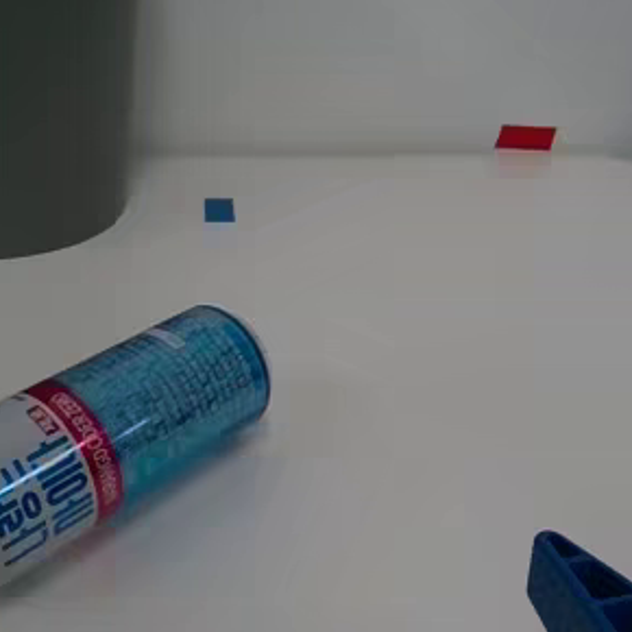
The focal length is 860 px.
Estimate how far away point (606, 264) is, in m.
0.50
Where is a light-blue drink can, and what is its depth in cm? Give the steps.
Location: (90, 450)
Opposite edges: (50, 379), (128, 510)
Apparent size = √((128 - 50)² + (510 - 379)²) = 152 px
Physical size ≈ 5.2 cm
Depth = focal length × physical size / apparent size = 860 × 5.2 / 152 = 29.4 cm
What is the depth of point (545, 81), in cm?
63.5
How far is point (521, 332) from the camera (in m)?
0.43
